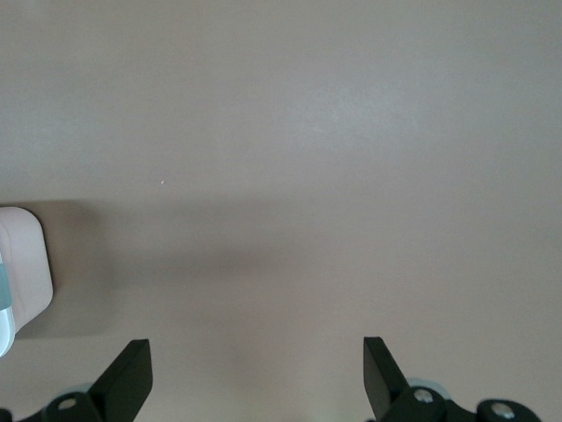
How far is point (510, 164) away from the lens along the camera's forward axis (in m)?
0.583

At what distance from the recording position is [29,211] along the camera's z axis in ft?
2.070

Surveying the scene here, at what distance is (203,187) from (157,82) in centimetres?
18.5

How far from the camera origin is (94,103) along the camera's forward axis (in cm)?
59.5

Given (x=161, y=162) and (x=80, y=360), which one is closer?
(x=161, y=162)

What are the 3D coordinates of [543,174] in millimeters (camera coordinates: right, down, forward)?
(430, -59, 584)

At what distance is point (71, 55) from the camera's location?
0.584 m

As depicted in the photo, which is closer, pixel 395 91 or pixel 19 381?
pixel 395 91

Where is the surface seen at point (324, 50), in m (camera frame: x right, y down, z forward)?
(0.068, -0.252, 0.566)

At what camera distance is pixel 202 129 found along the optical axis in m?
0.595

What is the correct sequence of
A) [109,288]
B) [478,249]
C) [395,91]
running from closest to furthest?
[395,91] < [478,249] < [109,288]

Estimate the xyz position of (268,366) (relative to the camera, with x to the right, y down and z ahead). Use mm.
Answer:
(-23, 288, 662)

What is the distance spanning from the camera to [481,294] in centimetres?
62.2

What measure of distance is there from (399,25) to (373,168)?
222 mm

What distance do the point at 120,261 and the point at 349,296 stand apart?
412mm

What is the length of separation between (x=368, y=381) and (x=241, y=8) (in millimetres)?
577

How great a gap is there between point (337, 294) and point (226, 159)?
30.2 centimetres

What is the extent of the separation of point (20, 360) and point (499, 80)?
98.1 cm

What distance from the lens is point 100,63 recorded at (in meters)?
0.584

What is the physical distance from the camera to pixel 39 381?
27.06 inches

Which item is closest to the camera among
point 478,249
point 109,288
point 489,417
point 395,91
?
point 489,417

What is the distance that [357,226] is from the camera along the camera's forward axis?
2.005 ft

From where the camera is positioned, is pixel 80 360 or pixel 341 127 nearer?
pixel 341 127
